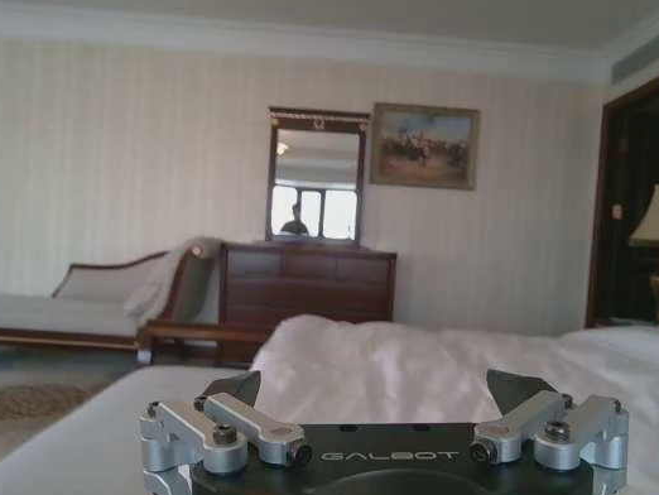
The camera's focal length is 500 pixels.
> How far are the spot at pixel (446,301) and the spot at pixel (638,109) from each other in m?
1.96 m
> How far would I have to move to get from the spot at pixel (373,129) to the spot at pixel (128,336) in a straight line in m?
2.23 m
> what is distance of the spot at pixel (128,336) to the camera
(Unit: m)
3.00 m
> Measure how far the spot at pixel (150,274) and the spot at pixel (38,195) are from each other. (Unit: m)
1.06 m
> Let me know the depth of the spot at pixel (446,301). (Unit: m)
3.79 m
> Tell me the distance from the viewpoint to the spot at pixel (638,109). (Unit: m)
3.54 m
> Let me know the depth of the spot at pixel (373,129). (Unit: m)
3.78 m
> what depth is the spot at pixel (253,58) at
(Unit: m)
3.78 m
